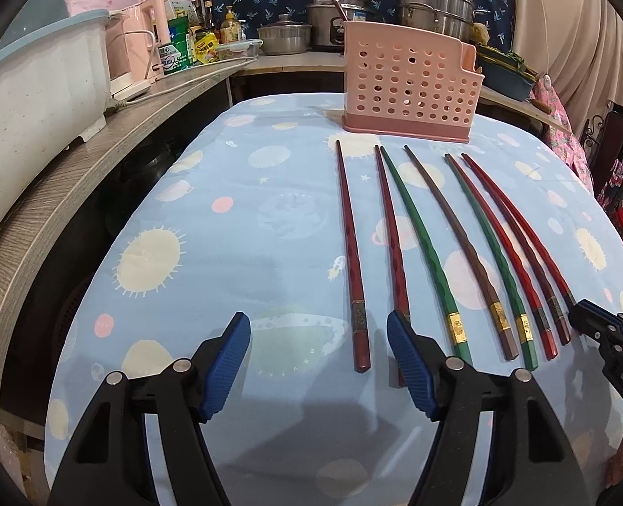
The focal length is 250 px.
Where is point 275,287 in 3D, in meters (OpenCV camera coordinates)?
(-0.022, 0.021, 0.154)

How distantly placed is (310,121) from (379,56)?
132 mm

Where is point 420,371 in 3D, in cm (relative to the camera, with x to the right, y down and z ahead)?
(3.8, 4.1, 7.5)

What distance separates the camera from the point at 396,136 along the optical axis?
283 mm

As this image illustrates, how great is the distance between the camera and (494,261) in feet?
0.518

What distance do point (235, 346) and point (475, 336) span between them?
13.5 centimetres

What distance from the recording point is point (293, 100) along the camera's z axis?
0.389 meters

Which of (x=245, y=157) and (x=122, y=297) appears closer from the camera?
(x=122, y=297)

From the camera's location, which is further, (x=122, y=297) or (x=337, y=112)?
(x=337, y=112)

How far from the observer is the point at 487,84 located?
557mm

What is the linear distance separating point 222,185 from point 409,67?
24.7cm

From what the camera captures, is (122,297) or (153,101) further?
(153,101)

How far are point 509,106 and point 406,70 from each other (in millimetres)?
573

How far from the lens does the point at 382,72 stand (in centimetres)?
23.0

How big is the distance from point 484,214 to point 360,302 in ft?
0.481

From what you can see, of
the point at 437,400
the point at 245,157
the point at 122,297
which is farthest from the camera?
the point at 245,157

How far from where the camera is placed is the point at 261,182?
22.4 cm

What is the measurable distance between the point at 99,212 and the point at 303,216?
0.514 m

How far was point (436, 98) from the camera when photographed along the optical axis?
0.804ft

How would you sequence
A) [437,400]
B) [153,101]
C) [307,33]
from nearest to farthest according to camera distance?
[437,400]
[153,101]
[307,33]

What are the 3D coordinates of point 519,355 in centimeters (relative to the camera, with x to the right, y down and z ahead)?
(13.2, 6.7, 11.1)

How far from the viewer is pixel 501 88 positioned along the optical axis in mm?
517

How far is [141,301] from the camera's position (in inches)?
5.80
